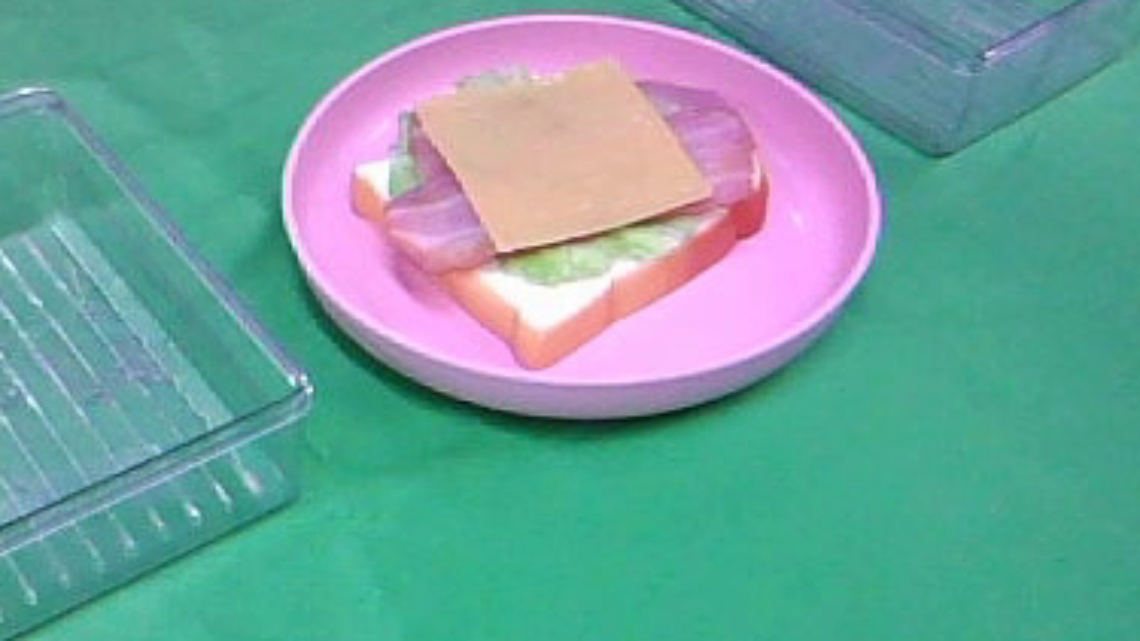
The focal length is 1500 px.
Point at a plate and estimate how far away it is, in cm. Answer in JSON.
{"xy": [752, 311], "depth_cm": 52.7}
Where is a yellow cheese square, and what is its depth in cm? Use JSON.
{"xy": [563, 156], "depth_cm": 53.9}
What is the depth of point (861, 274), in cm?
50.2
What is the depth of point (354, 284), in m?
0.530
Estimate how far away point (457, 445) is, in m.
0.492
